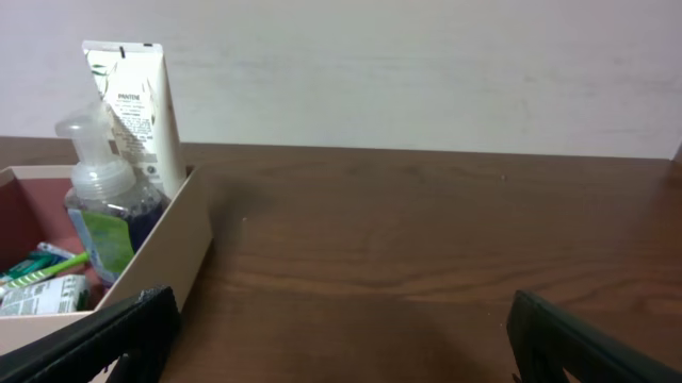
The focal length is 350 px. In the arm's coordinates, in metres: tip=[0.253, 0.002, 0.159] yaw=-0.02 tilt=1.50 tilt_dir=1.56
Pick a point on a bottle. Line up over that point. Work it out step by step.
Bottle: pixel (112, 201)
Where the gripper would land: below the image
Offset right in the image: about -0.181 m
Offset up in the image: about 0.164 m
Image right, in the arm's axes = (cos(yaw), sin(yaw)) = (cos(-0.02), sin(-0.02)) = (1.000, -0.020)
Image up, in the arm's axes = (-sin(yaw), cos(yaw)) = (0.020, 1.000)
Move = offset right * image right + offset up * image up = -0.181 * (1.000, -0.020) + 0.164 * (0.020, 1.000) = (-0.178, 0.168) m
Target = tip + move = (0.253, 0.002) + (-0.178, 0.168) = (0.075, 0.170) m
Length of the move = sqrt((-0.178)^2 + 0.168^2) = 0.245 m
Lined up before moving (within 0.02 m)? 0.245 >= 0.02, so no
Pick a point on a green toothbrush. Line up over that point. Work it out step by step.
Green toothbrush: pixel (38, 276)
Where the gripper would land: below the image
Offset right in the image: about -0.281 m
Offset up in the image: about 0.168 m
Image right, in the arm's axes = (cos(yaw), sin(yaw)) = (cos(-0.02), sin(-0.02)) = (1.000, -0.020)
Image up, in the arm's axes = (-sin(yaw), cos(yaw)) = (0.020, 1.000)
Move = offset right * image right + offset up * image up = -0.281 * (1.000, -0.020) + 0.168 * (0.020, 1.000) = (-0.278, 0.174) m
Target = tip + move = (0.253, 0.002) + (-0.278, 0.174) = (-0.025, 0.176) m
Length of the move = sqrt((-0.278)^2 + 0.174^2) = 0.328 m
Lined up before moving (within 0.02 m)? 0.328 >= 0.02, so no
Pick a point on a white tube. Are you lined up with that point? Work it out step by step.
White tube: pixel (126, 64)
Where the gripper would land: below the image
Offset right in the image: about -0.172 m
Offset up in the image: about 0.223 m
Image right, in the arm's axes = (cos(yaw), sin(yaw)) = (cos(-0.02), sin(-0.02)) = (1.000, -0.020)
Image up, in the arm's axes = (-sin(yaw), cos(yaw)) = (0.020, 1.000)
Move = offset right * image right + offset up * image up = -0.172 * (1.000, -0.020) + 0.223 * (0.020, 1.000) = (-0.168, 0.226) m
Target = tip + move = (0.253, 0.002) + (-0.168, 0.226) = (0.085, 0.228) m
Length of the move = sqrt((-0.168)^2 + 0.226^2) = 0.282 m
Lined up (within 0.02 m)? 0.282 >= 0.02, so no
